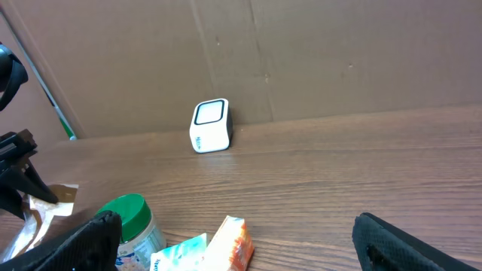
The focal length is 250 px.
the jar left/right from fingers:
Left 11.2 centimeters
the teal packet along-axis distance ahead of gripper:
12.3 centimeters
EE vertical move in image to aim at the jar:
Down
